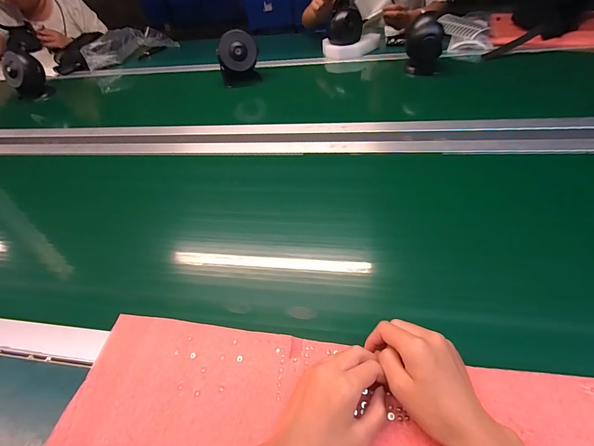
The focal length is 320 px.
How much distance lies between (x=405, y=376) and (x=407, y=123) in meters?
0.579

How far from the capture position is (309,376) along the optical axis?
280 mm

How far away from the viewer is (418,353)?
272 millimetres

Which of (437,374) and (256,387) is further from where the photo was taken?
(256,387)

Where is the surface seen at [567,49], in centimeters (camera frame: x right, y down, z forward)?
(77.8, -49.8, 92.7)

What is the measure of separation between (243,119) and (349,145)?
533 millimetres

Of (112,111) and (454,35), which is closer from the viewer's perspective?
(454,35)

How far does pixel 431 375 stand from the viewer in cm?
26.3

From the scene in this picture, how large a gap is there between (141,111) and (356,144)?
3.543ft

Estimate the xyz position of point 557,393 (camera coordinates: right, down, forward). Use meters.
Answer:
(0.231, 0.151, 0.285)

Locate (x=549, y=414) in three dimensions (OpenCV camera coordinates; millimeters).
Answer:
(216, 163, 275)

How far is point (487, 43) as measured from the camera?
0.943 metres

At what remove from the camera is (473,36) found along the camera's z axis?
96.4 centimetres

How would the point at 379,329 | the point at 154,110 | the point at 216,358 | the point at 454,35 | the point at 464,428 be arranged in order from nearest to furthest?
1. the point at 464,428
2. the point at 379,329
3. the point at 216,358
4. the point at 454,35
5. the point at 154,110

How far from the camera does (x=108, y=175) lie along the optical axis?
0.914 meters

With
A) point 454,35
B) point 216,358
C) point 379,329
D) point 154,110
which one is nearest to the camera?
point 379,329

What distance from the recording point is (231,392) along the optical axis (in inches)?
12.54

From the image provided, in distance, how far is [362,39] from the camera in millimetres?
1018

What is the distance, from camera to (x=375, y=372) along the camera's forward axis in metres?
0.284

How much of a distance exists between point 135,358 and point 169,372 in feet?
0.151

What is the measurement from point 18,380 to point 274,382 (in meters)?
0.290

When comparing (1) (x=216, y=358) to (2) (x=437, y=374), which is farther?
(1) (x=216, y=358)

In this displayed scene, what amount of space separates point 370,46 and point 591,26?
0.683 meters
